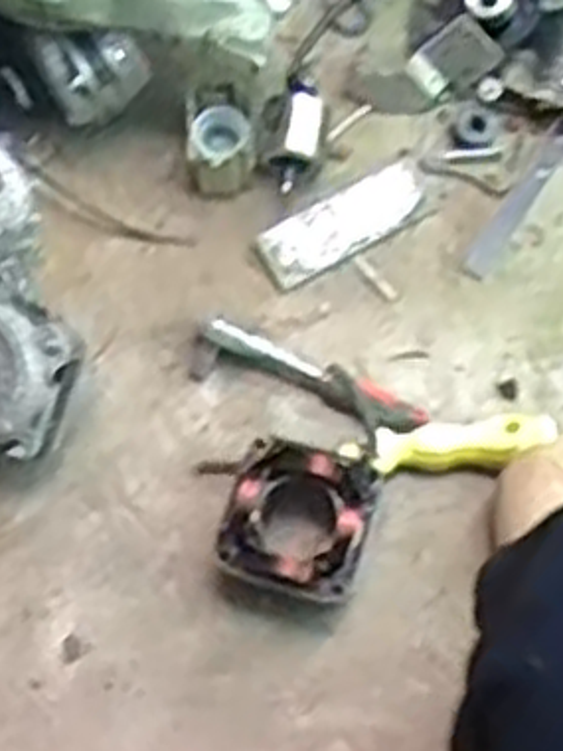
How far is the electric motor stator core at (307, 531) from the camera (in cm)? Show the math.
Edges: (222, 466), (377, 501)
Actual size ≈ 9.2 cm
Size in the image = √((377 - 222)² + (501 - 466)²) = 159 px
Focal length ≈ 1310 px
Distance from the camera = focal length · actual size / size in the image = 1310 · 9.2 / 159 = 75.8 cm
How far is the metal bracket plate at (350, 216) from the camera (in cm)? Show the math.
Edges: (264, 265), (422, 179)
Actual size ≈ 11.5 cm
Size in the image = √((422 - 264)² + (265 - 179)²) = 180 px
Distance from the camera = focal length · actual size / size in the image = 1310 · 11.5 / 180 = 83.7 cm
